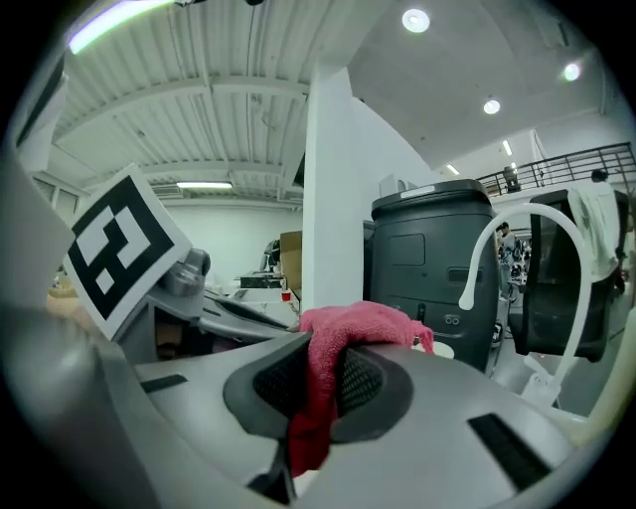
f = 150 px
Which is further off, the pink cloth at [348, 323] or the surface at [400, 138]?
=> The surface at [400, 138]
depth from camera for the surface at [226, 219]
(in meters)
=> 3.493 m
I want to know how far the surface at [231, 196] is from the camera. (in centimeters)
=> 345.1 cm
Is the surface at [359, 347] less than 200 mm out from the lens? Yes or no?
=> Yes
